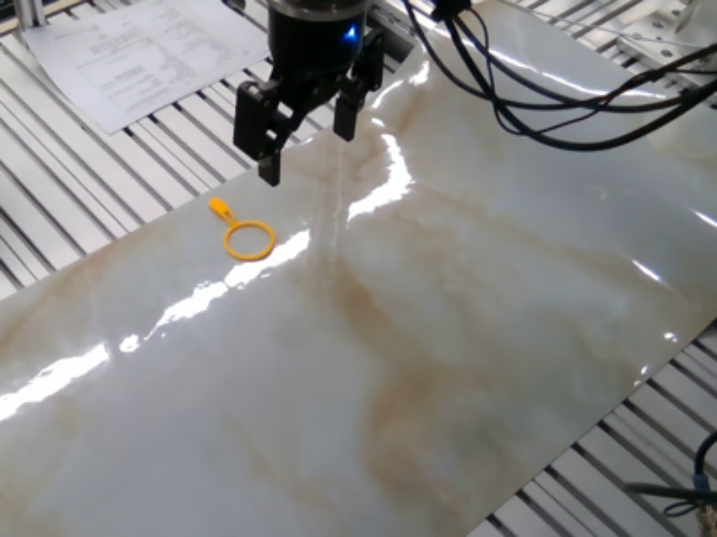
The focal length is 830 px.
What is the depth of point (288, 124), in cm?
67.2
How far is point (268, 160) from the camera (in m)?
0.700
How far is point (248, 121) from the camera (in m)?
0.656
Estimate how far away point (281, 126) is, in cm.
67.6
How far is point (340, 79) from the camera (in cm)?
67.7
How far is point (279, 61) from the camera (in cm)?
64.2
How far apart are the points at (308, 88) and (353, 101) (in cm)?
7.3
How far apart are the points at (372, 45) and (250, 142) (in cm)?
13.4
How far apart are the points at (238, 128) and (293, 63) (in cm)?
7.1
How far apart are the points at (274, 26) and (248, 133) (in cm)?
9.0
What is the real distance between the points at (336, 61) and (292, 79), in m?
0.039
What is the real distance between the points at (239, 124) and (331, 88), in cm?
8.5
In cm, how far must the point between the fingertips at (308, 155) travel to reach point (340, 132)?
4.2
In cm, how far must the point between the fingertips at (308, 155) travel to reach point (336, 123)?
4.4
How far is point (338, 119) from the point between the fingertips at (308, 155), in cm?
4.5
